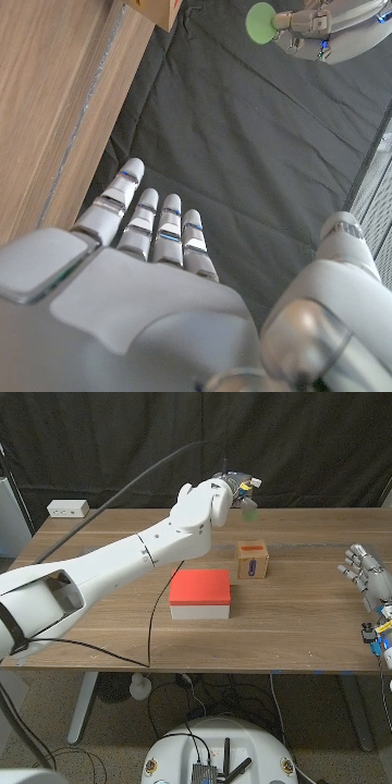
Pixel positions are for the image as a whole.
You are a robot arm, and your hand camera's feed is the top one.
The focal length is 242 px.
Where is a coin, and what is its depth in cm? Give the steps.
Location: (260, 21)
Opposite edges: (245, 23), (272, 23)
Size in the image = 272 - 245 = 27 px
Real size ~ 3.7 cm
Depth = focal length * real size / size in the image = 242 * 3.7 / 27 = 33.2 cm
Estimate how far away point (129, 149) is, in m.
0.70
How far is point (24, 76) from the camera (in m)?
0.23
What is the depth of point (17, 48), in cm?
20.3
